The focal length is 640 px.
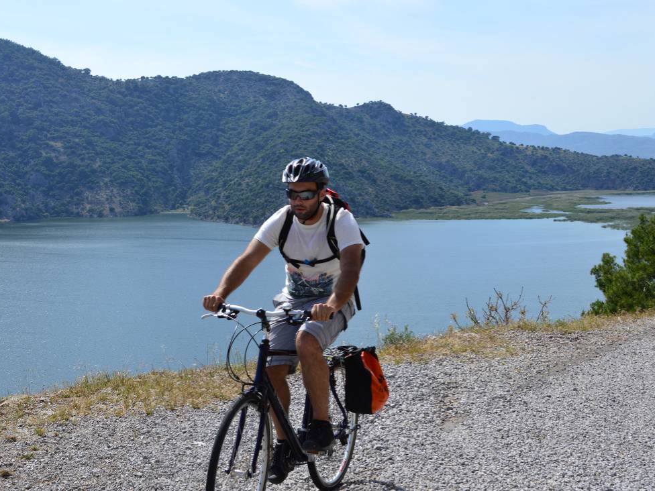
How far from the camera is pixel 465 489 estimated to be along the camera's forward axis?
3637mm

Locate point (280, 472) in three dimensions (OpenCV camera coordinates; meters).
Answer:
(-0.24, 1.14, 3.23)

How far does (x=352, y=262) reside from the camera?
10.5 ft

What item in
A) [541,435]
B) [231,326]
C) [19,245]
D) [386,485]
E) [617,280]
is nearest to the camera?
[386,485]

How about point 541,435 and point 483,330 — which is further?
point 483,330

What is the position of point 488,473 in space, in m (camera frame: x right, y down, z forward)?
(0.97, 1.37, 3.85)

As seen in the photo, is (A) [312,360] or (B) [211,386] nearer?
(A) [312,360]

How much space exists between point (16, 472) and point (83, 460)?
1.40 feet

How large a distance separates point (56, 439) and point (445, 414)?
3051mm

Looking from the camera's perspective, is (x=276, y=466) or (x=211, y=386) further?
(x=211, y=386)

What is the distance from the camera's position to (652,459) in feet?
13.2

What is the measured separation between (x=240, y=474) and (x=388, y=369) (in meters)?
3.65

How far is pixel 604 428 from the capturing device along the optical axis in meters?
4.62

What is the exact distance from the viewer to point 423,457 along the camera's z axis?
417cm

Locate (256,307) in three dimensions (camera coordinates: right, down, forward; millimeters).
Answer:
(-3913, 3434, 35614)

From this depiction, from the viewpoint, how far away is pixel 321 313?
298cm

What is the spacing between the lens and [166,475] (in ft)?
13.5

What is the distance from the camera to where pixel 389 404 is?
5.36 meters

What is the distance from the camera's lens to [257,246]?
3432 millimetres

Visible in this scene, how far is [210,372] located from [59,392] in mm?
1522

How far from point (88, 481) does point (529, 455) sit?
2.82m

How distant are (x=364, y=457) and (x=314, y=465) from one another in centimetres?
82

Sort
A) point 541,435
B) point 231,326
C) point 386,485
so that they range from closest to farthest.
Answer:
point 386,485
point 541,435
point 231,326
